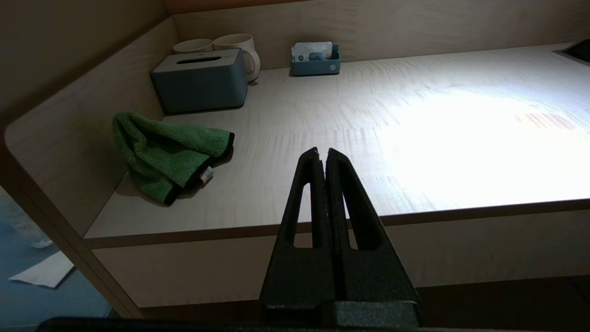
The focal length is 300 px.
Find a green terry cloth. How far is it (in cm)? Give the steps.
Pixel: (171, 151)
Edges: (159, 202), (174, 124)
Span in pixels = √((174 − 159)² + (202 − 124)²) = 79 px
True span ≈ 10.7 cm
Depth = focal length × true span / span in pixels = 300 × 10.7 / 79 = 40.6 cm
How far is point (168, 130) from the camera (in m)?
0.406
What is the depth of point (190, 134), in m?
0.423
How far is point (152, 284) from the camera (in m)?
0.424
